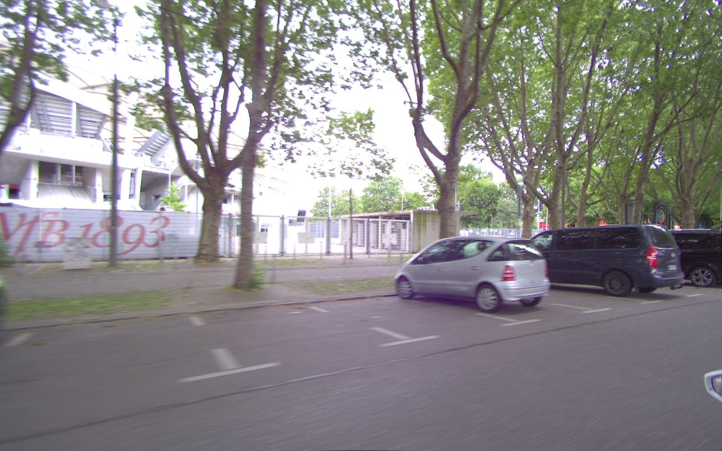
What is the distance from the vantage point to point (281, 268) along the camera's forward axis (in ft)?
48.6

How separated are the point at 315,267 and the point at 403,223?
14.3 meters

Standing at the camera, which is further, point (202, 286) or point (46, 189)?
point (46, 189)

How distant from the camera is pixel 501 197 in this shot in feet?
238

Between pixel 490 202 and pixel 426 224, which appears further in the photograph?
pixel 490 202

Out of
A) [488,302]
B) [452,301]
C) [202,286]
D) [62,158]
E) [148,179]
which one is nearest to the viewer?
[488,302]

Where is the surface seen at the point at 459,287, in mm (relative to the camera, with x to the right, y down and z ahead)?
(2127, 1268, 8206)

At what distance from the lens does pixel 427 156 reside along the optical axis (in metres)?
13.1

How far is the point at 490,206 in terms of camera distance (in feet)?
257

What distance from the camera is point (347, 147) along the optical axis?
21.1 m

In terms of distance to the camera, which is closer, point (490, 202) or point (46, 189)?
point (46, 189)

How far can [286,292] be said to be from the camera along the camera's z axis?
974 centimetres

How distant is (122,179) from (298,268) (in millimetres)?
61957

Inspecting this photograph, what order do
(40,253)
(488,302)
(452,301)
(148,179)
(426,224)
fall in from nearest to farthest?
(488,302), (452,301), (40,253), (426,224), (148,179)

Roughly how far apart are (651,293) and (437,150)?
7764mm

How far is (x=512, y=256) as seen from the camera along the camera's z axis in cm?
753

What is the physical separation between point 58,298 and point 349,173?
14.3 m

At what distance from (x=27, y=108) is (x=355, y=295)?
12.7 metres

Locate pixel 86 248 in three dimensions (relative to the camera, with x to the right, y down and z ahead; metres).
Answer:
(-10.30, 0.71, 13.76)

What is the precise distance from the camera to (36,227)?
57.9ft

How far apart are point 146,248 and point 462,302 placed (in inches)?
711

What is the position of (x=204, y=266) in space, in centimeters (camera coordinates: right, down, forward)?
(-632, 146, 1466)

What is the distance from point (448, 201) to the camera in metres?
13.7
